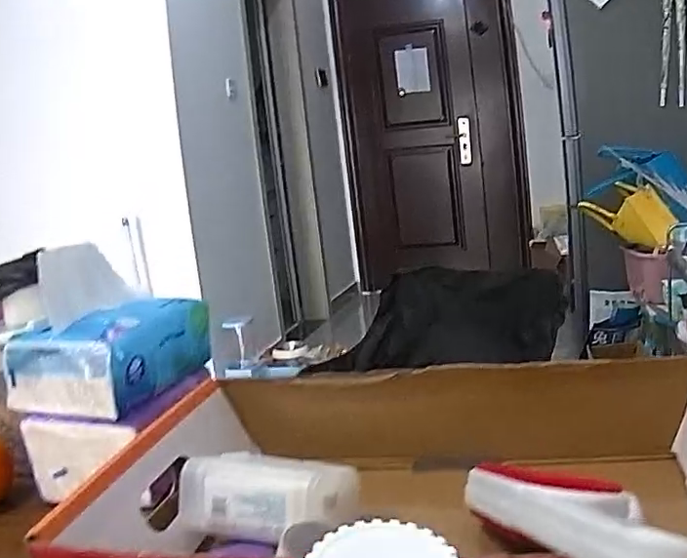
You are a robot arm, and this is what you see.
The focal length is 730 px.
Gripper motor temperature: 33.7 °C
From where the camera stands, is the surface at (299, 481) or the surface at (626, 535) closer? the surface at (626, 535)
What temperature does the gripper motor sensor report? The gripper motor temperature is 33.7 °C.
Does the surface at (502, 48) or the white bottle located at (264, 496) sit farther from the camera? the surface at (502, 48)
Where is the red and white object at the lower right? It is in the open cardboard box.
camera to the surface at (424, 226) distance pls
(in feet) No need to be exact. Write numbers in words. sixteen feet
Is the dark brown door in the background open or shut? Shut
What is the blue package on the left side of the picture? A pack of tissues
